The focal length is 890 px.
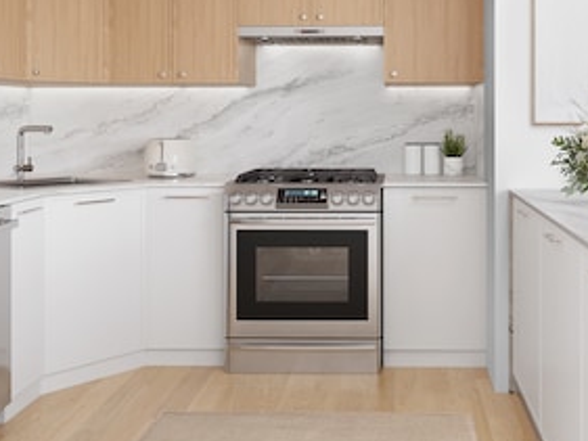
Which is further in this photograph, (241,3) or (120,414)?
(241,3)

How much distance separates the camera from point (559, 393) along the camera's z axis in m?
3.00

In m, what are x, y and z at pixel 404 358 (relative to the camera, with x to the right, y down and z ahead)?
(0.59, 0.72, 4.78)

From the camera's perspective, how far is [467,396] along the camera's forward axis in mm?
4307

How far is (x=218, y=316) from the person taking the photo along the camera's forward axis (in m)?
4.87

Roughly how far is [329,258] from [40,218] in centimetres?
142

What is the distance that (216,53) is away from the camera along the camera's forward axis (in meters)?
5.02

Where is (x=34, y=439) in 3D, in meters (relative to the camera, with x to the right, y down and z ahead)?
(-1.05, 0.89, 3.89)

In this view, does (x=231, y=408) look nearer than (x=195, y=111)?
Yes

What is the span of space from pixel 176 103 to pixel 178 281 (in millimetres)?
1160

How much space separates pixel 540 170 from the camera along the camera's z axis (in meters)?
4.40

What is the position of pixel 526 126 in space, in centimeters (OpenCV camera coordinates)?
(116, -47, 437)

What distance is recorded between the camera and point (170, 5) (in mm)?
5023

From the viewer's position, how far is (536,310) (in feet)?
11.5

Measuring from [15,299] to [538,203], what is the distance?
2299mm

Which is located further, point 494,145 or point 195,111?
point 195,111

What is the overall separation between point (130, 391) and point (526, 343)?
6.33 ft

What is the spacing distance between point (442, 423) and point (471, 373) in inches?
32.1

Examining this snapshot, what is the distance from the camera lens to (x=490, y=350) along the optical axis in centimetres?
459

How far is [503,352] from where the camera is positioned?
4.39 metres

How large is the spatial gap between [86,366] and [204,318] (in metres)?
0.63
